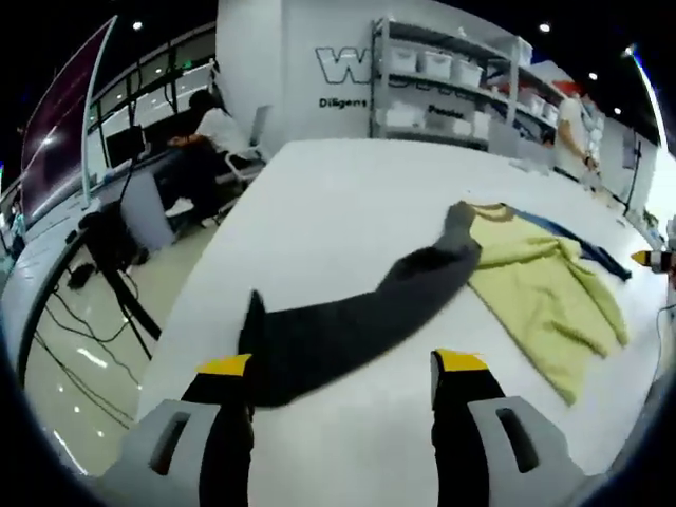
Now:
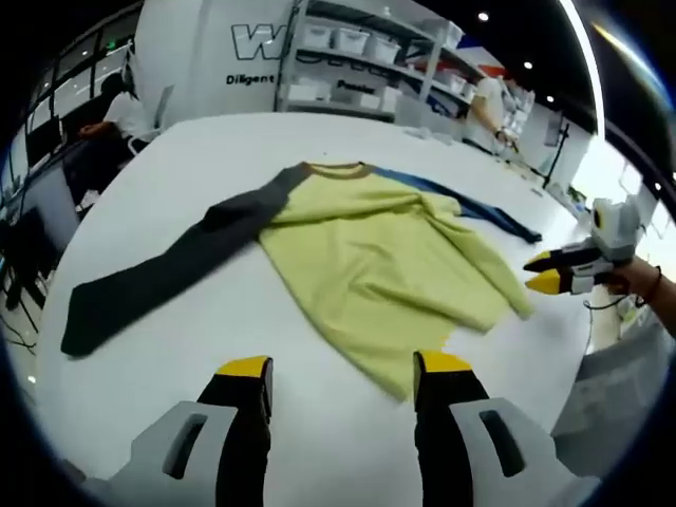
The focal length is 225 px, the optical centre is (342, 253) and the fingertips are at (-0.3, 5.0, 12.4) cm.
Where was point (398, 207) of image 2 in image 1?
[547, 252]
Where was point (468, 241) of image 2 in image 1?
[592, 282]
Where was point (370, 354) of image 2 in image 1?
[556, 373]
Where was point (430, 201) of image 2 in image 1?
[565, 246]
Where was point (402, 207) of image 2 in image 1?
[549, 252]
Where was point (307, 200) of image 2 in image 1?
[491, 244]
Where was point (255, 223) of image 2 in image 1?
[468, 266]
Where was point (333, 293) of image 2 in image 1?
[532, 328]
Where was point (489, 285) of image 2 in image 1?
[604, 319]
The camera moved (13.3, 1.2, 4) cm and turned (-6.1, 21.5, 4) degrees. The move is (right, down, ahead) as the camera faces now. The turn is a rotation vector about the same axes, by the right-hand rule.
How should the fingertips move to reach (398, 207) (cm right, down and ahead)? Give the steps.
Match in image 1: (547, 252)
Lens distortion: too large to triangulate
Depth: about 30.5 cm
Right of the camera: about 7.9 cm
Down from the camera: about -6.4 cm
Offset = (right, down, depth) - fingertips = (7.9, -6.4, 30.5) - (-0.3, 5.0, 12.4) = (8.2, -11.4, 18.1) cm
Between the fingers? no
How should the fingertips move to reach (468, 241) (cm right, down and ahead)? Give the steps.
Match in image 1: (592, 282)
Lens distortion: too large to triangulate
Depth: about 25.9 cm
Right of the camera: about 16.3 cm
Down from the camera: about -1.5 cm
Offset = (right, down, depth) - fingertips = (16.3, -1.5, 25.9) - (-0.3, 5.0, 12.4) = (16.6, -6.5, 13.5) cm
Between the fingers? no
